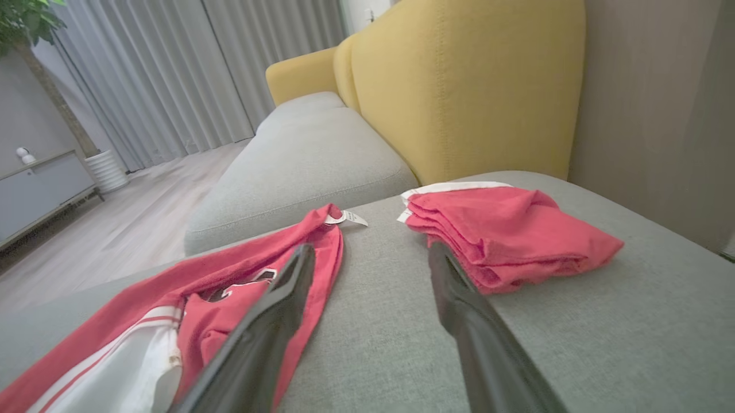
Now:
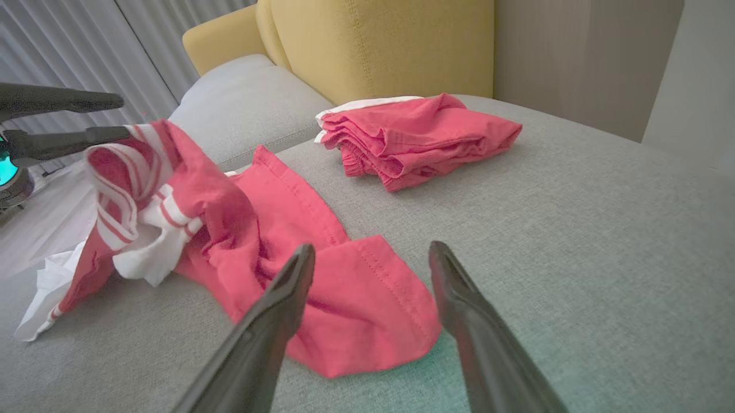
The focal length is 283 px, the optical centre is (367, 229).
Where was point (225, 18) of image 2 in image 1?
[305, 57]
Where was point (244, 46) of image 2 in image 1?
[319, 83]
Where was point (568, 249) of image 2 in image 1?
[679, 412]
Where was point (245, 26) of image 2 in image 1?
[322, 65]
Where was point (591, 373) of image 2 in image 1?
out of view
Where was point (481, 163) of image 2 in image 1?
[576, 277]
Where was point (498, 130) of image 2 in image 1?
[599, 248]
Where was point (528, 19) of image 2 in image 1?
[618, 103]
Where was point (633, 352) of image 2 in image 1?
out of view
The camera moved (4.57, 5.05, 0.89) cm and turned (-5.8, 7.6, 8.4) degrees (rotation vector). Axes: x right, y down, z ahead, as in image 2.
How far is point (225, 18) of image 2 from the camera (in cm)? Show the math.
Match in image 1: (305, 57)
Lens distortion: small
Without the rotation = (305, 57) rotated by (5.8, -7.6, -8.4) degrees = (228, 21)
Disparity in x = 228 - 225 = 3 px, too small to triangulate
Depth ≈ 225.2 cm
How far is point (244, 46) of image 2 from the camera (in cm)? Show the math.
Match in image 1: (319, 83)
Lens distortion: small
Without the rotation = (319, 83) rotated by (5.8, -7.6, -8.4) degrees = (250, 51)
Disparity in x = 250 - 244 = 6 px, too small to triangulate
Depth ≈ 232.8 cm
